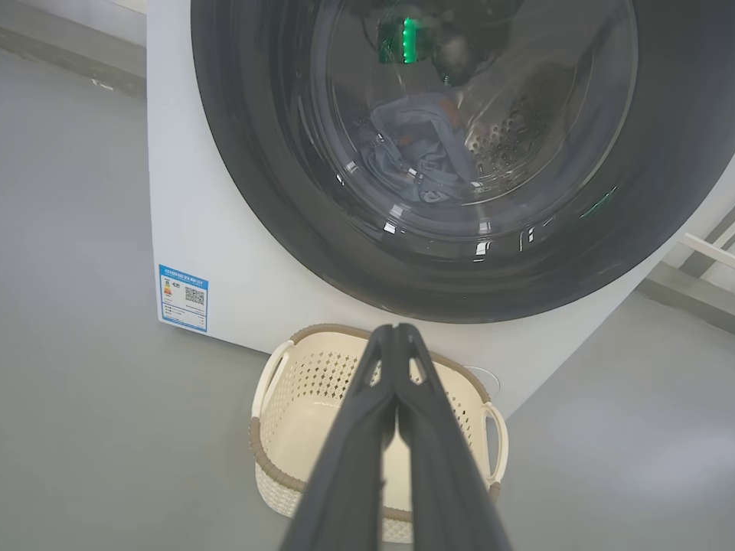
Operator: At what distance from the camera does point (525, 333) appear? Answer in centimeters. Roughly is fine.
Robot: Somewhere near 51 centimeters.
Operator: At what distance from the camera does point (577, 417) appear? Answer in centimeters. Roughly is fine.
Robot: Somewhere near 73 centimeters.
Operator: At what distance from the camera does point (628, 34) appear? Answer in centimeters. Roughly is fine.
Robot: Somewhere near 31 centimeters.
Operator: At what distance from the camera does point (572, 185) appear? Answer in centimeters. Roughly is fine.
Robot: Somewhere near 39 centimeters.
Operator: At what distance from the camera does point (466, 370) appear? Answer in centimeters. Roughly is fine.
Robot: Somewhere near 55 centimeters.
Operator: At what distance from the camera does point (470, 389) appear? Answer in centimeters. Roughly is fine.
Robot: Somewhere near 53 centimeters.
